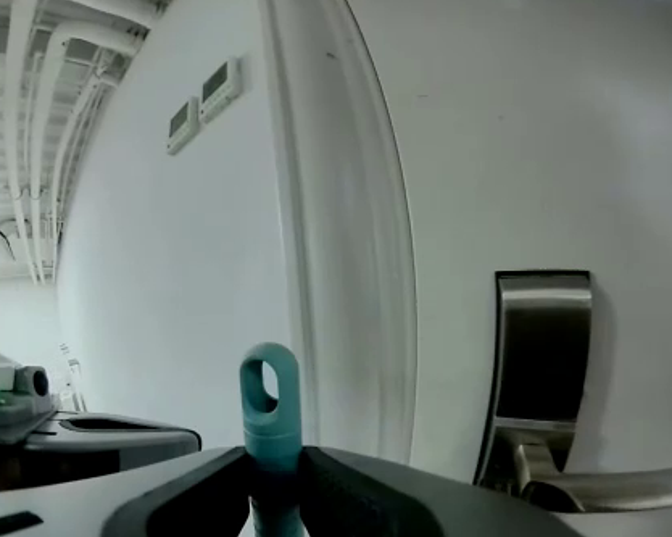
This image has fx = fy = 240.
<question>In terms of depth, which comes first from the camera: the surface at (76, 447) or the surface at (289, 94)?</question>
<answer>surface at (76, 447)</answer>
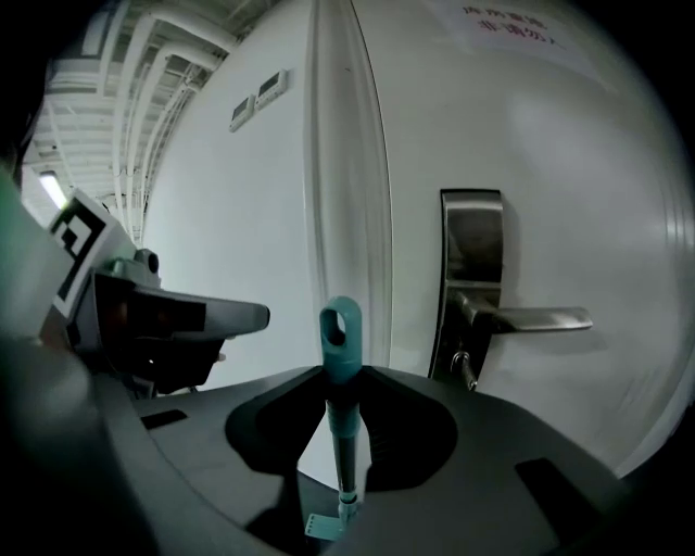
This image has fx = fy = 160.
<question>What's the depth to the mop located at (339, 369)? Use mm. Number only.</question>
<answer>94</answer>
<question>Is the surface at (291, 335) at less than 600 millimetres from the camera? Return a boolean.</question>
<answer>true</answer>
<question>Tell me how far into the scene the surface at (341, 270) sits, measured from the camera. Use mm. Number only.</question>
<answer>221</answer>
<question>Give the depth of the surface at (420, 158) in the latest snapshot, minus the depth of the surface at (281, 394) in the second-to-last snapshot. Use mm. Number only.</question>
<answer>76</answer>
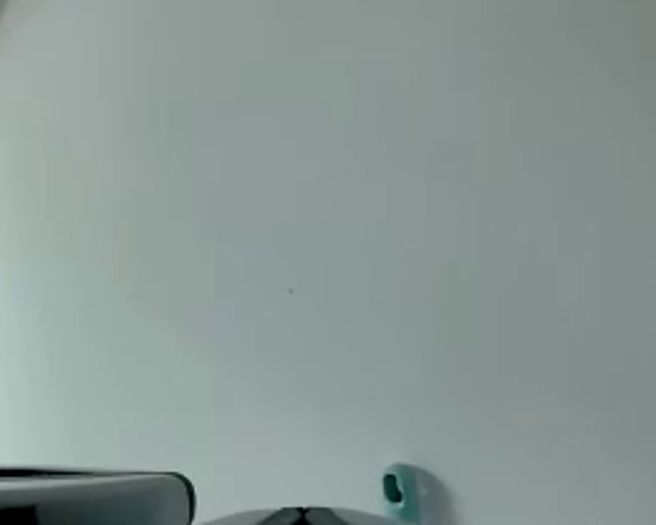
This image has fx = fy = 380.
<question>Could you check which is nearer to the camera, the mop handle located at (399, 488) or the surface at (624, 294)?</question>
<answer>surface at (624, 294)</answer>
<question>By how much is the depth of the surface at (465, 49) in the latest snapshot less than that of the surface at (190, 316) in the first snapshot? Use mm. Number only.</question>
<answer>136</answer>
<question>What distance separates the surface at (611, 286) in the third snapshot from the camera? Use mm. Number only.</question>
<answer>176</answer>
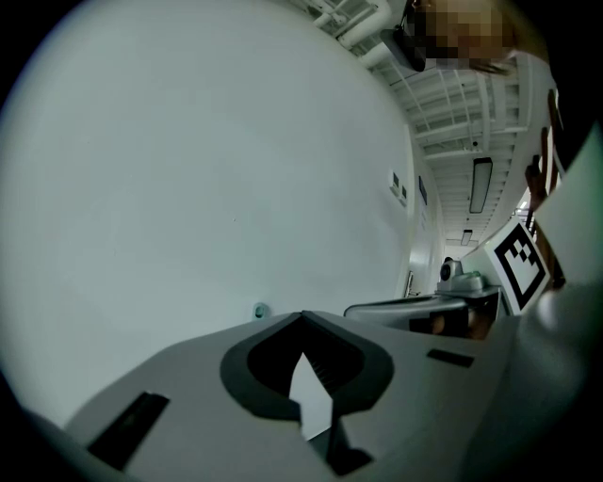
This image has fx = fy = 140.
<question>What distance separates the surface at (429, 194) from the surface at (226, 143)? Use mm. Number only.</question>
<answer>1767</answer>
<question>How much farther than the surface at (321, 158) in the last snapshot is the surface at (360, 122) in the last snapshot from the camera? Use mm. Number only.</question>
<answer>100</answer>
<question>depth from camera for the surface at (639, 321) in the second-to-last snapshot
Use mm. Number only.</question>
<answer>167</answer>
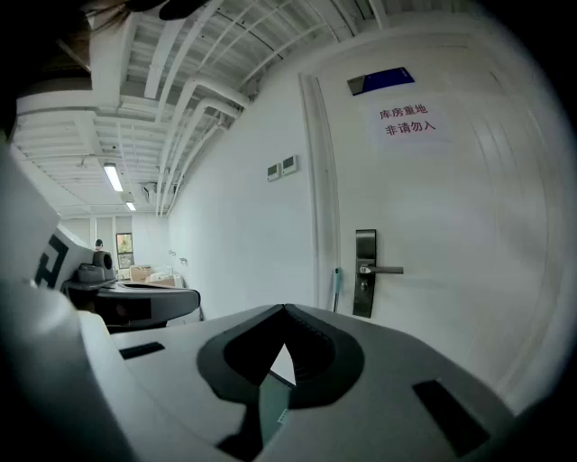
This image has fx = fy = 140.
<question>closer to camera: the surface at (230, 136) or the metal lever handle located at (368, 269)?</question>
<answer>metal lever handle located at (368, 269)</answer>
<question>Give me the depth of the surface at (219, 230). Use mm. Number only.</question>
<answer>1154</answer>
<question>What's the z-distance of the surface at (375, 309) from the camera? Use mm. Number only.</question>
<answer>422</answer>
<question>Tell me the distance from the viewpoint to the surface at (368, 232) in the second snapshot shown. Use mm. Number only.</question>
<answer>206</answer>
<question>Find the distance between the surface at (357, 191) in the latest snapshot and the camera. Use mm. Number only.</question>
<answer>464</answer>
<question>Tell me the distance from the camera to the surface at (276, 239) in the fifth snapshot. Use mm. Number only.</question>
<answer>730</answer>
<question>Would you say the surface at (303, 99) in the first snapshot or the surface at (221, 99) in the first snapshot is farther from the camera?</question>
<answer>surface at (221, 99) in the first snapshot</answer>
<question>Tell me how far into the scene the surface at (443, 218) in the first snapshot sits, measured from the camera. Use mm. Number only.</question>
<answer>193</answer>
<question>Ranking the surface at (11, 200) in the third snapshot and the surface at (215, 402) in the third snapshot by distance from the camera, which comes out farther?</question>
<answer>surface at (11, 200) in the third snapshot</answer>
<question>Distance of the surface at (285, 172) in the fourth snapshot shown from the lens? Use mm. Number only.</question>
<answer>252</answer>
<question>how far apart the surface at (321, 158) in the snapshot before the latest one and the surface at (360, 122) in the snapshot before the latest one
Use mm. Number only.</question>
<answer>305</answer>
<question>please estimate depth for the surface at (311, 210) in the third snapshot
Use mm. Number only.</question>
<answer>274</answer>
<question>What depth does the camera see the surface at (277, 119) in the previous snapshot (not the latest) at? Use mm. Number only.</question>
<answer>231</answer>
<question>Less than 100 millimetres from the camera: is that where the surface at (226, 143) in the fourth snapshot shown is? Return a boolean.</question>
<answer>false</answer>
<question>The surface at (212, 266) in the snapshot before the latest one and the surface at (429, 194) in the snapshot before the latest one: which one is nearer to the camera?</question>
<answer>surface at (212, 266) in the snapshot before the latest one</answer>
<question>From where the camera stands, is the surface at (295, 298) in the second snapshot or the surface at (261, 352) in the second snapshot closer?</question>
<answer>surface at (295, 298) in the second snapshot</answer>
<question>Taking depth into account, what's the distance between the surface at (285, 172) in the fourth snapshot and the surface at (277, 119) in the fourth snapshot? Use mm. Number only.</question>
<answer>119</answer>
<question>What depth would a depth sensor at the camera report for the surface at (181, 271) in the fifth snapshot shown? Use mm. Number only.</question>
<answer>2411</answer>
